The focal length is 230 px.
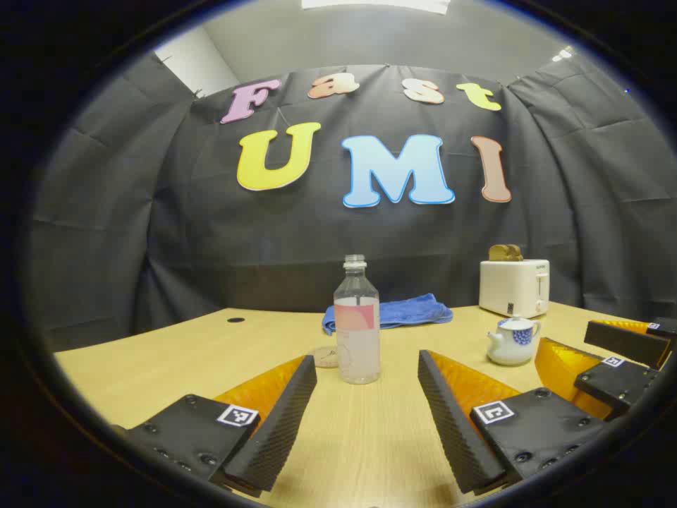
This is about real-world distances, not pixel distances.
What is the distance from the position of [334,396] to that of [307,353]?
0.17 m

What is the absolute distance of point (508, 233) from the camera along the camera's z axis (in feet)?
2.15

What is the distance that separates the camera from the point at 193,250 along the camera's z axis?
2.660 feet

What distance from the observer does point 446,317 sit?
54.2cm

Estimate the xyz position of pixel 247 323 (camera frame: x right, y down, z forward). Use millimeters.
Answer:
(-285, 240, 628)

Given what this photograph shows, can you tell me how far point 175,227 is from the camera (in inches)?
32.53

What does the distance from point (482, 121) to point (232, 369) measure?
1.28m

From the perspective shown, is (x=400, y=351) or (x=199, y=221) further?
(x=199, y=221)

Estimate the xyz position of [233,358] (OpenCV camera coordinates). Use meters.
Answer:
(-0.217, 0.233, 0.370)

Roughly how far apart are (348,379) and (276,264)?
558 mm

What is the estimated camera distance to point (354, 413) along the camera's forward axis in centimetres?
20.5

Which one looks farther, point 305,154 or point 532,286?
point 305,154

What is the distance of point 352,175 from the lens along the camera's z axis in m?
0.74

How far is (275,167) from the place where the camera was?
78.6 centimetres

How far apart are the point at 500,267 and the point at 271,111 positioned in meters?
1.15

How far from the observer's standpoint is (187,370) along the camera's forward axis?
287mm
